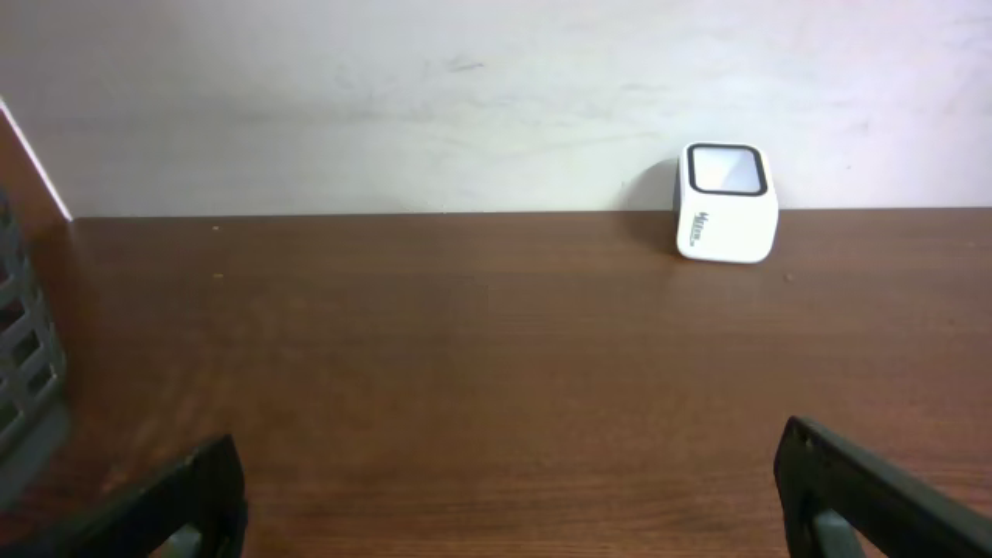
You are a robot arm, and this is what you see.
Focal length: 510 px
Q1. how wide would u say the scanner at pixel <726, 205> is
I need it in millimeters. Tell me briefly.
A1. A grasp on the scanner at pixel <726, 205> requires a jaw opening of about 94 millimeters.

